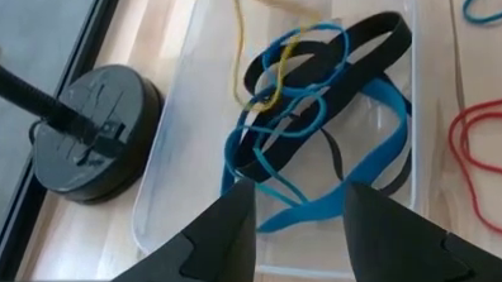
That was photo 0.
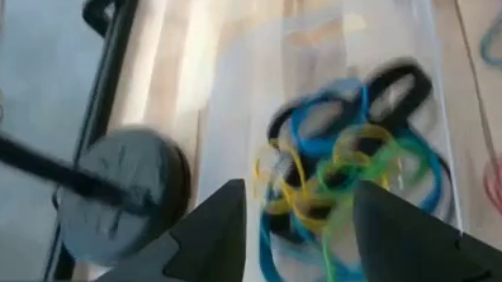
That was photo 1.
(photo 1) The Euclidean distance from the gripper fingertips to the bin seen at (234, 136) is 9.7 inches.
